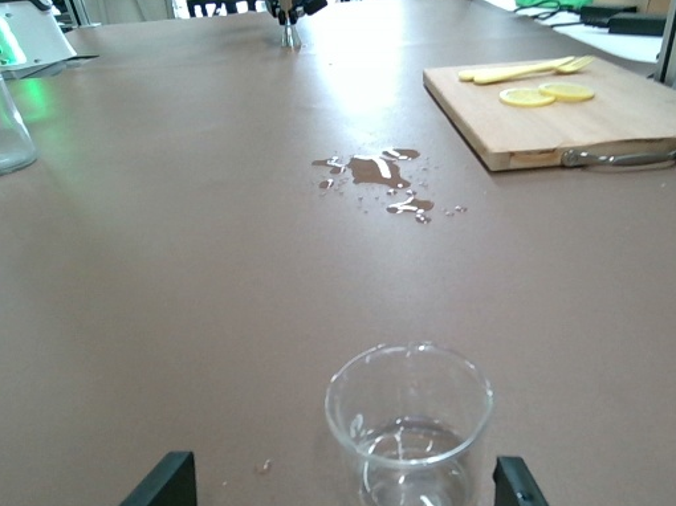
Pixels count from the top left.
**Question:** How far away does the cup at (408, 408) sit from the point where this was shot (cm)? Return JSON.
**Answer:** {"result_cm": 21.8}

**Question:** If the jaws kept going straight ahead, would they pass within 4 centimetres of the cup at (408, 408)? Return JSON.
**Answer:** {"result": true}

